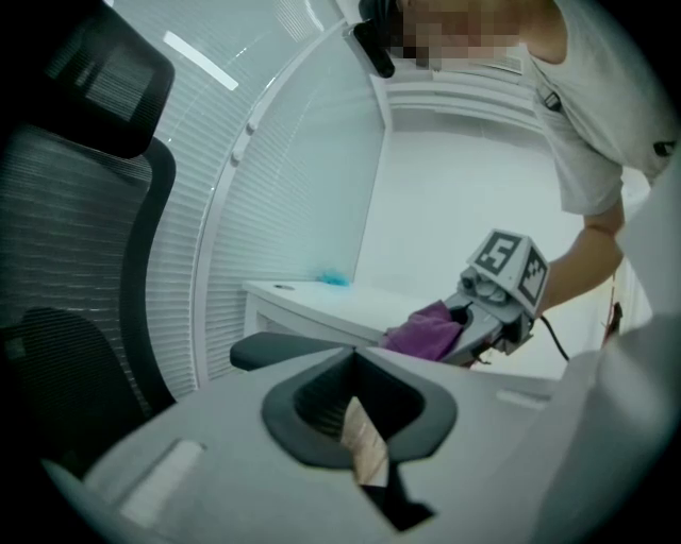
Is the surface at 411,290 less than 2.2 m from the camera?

Yes.

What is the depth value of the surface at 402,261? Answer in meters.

Approx. 1.25 m.

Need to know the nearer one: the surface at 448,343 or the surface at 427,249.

The surface at 448,343.

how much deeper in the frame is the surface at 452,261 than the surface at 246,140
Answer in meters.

Approx. 0.78 m.

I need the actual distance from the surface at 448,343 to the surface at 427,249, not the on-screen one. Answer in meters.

Approx. 1.23 m.

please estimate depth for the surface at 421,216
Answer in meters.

Approx. 1.25 m.

